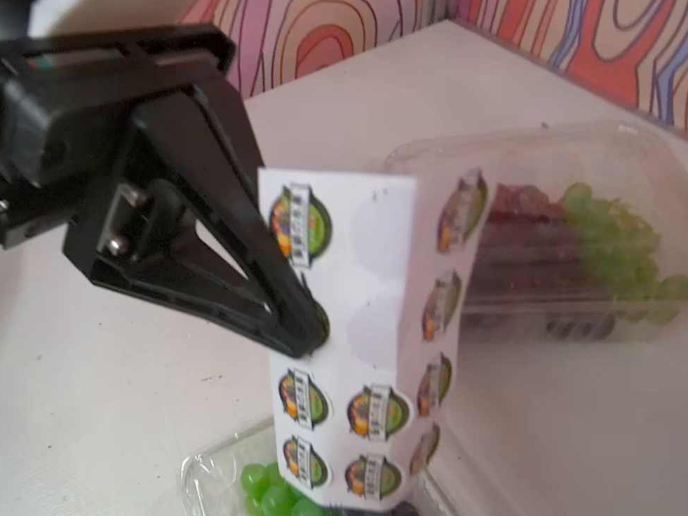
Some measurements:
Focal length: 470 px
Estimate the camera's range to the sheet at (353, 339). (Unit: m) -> 0.146
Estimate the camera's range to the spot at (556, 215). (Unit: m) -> 0.392
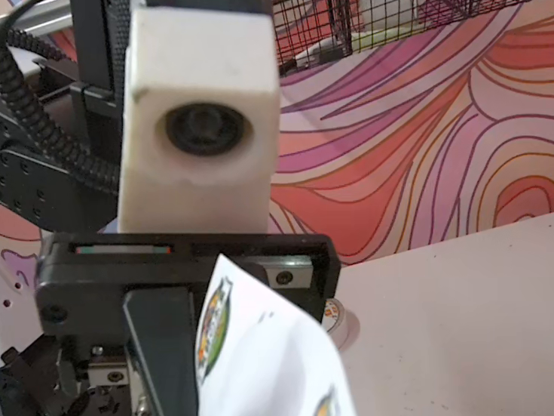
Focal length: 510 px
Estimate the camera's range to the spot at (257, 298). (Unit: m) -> 0.090
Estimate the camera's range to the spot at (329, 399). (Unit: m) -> 0.068
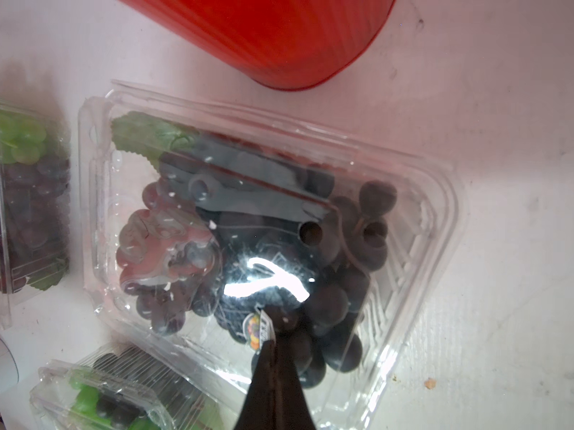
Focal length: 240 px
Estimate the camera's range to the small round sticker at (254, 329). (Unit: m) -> 0.103
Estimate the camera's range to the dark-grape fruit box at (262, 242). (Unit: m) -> 0.098
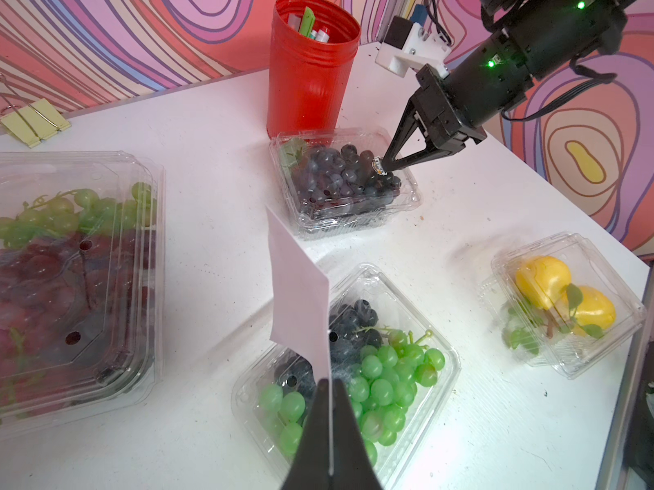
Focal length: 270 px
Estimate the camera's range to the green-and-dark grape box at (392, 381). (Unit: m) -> 0.236
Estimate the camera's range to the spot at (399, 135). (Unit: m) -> 0.322
